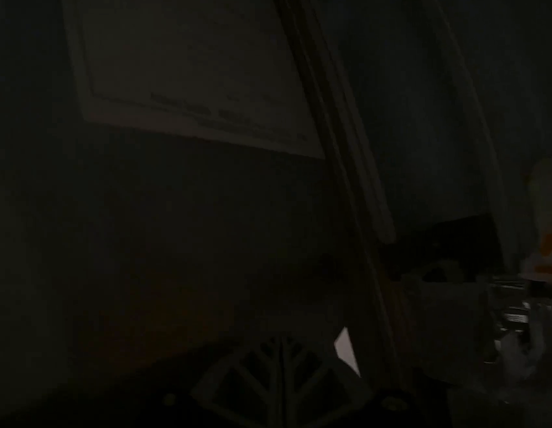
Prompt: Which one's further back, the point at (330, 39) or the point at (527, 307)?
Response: point at (330, 39)

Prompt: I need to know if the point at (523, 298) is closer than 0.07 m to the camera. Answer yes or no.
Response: No.

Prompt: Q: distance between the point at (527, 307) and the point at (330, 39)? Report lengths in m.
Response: 0.275

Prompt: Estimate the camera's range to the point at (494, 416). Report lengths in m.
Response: 0.208

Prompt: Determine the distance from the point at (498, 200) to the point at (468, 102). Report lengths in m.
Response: 0.068

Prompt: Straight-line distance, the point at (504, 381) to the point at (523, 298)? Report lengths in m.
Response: 0.066

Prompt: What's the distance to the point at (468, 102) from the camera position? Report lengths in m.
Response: 0.201

